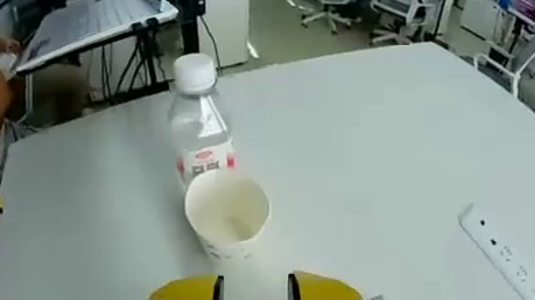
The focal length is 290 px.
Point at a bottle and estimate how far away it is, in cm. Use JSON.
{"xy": [197, 119], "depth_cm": 22.7}
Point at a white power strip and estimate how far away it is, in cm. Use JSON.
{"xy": [482, 229], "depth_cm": 28.2}
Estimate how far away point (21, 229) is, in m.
0.277
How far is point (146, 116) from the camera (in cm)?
44.9
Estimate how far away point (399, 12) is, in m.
2.211
